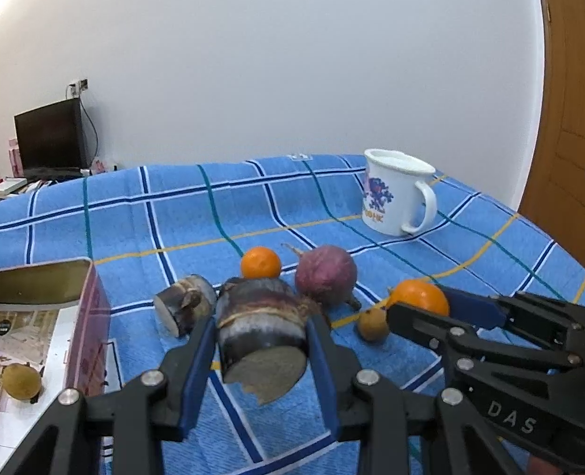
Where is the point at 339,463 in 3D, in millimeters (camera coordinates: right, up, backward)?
(30, -120, -118)

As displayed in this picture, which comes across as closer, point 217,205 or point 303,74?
point 217,205

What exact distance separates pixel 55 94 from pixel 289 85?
1550mm

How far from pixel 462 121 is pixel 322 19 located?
75.0cm

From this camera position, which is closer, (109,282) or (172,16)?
(109,282)

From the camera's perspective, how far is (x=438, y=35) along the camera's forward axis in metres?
0.894

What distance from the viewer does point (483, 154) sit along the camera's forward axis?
109.9 centimetres

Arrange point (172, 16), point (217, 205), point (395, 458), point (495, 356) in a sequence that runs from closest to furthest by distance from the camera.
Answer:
point (395, 458)
point (495, 356)
point (217, 205)
point (172, 16)

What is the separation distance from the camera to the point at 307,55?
106.3 cm

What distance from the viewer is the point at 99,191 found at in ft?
0.942

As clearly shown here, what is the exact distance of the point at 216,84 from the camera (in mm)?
1172

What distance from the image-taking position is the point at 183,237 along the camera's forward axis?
310 mm

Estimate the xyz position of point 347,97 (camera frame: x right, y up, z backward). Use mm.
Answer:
(250, 605, -1126)

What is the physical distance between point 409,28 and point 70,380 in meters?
1.411

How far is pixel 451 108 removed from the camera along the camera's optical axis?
1.046m

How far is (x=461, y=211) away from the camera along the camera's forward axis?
390 millimetres

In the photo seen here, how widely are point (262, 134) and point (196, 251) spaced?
109.1cm
